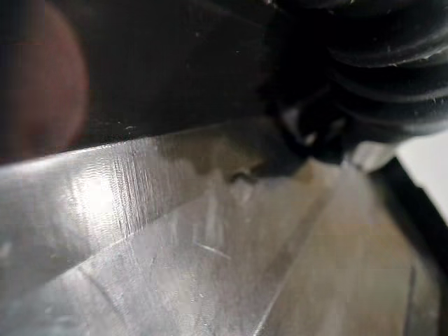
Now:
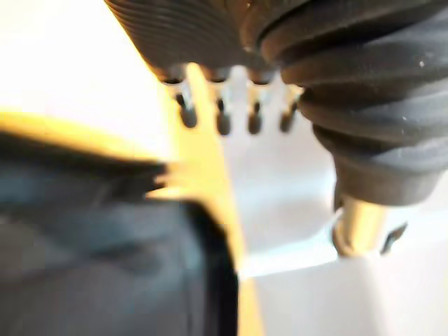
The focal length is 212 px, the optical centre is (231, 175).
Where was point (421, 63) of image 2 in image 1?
moved
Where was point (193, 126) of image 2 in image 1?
moved
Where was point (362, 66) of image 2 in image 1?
moved
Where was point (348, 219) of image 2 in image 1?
moved
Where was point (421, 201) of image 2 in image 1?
moved
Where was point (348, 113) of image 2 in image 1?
moved
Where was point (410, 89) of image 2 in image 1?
moved
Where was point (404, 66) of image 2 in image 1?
moved
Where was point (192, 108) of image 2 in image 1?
moved
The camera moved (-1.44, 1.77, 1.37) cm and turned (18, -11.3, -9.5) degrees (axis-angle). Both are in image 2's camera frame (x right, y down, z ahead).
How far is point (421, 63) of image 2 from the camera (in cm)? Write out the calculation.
Match in image 1: it moved, so can't triangulate
Depth ≈ 5.9 cm
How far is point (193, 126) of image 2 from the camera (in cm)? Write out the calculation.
Match in image 1: it moved, so can't triangulate
Depth ≈ 15.1 cm
